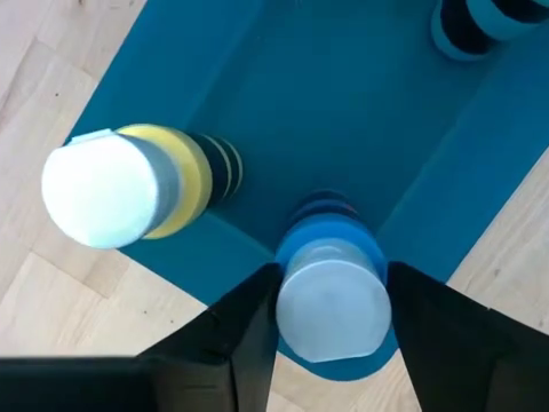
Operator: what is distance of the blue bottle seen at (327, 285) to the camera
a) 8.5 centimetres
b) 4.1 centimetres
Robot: a) 8.5 centimetres
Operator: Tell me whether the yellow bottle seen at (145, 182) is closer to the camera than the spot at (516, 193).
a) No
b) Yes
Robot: b) Yes
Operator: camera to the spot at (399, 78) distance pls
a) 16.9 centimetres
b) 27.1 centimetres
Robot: a) 16.9 centimetres
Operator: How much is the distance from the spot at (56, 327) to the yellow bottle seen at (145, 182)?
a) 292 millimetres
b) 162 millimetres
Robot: b) 162 millimetres
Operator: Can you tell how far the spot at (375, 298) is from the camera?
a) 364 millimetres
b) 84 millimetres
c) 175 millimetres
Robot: b) 84 millimetres
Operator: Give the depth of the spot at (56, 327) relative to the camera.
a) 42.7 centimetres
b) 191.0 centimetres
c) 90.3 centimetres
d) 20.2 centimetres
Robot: d) 20.2 centimetres
